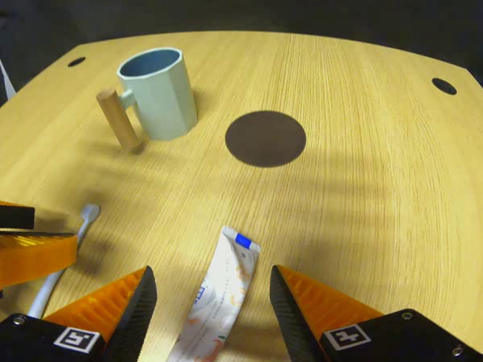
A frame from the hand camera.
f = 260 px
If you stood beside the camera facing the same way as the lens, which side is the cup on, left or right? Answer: left
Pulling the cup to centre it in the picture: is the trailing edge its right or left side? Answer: left
